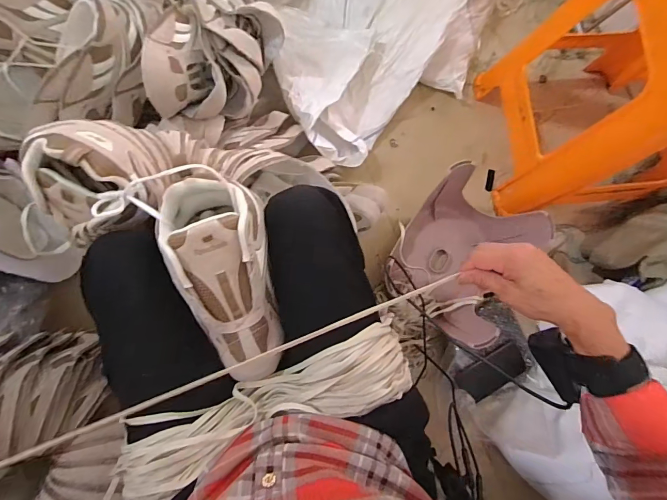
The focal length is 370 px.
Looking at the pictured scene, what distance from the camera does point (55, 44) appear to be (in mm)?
725

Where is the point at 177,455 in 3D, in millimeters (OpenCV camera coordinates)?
(-171, 227, 411)

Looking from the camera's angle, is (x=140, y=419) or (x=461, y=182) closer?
(x=140, y=419)

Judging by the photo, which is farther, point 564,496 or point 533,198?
point 533,198

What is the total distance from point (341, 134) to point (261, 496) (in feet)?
2.367

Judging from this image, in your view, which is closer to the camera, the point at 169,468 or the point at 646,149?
the point at 169,468

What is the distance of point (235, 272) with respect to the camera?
0.423 m

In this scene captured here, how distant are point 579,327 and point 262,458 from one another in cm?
32.2

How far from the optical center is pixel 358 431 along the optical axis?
407mm

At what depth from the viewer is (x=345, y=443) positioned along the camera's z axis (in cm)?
39.6

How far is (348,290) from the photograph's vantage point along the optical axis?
536mm

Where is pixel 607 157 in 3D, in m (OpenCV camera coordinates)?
(0.484, -0.162, 0.653)

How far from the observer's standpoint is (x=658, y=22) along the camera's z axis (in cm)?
51.8

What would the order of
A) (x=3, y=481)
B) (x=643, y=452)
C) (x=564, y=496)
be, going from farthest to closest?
(x=564, y=496) > (x=3, y=481) > (x=643, y=452)

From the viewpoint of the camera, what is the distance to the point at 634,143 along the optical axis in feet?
1.966

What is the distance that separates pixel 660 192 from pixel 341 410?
0.918 meters

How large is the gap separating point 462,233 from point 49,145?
0.778 meters

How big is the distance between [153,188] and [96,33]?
0.363 m

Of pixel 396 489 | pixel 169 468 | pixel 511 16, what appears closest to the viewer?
pixel 396 489

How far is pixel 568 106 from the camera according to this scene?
39.46 inches

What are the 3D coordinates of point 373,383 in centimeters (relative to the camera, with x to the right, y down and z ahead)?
(4.8, 15.8, 44.0)

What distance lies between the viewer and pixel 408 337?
850 mm

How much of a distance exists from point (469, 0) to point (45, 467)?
1.278 metres
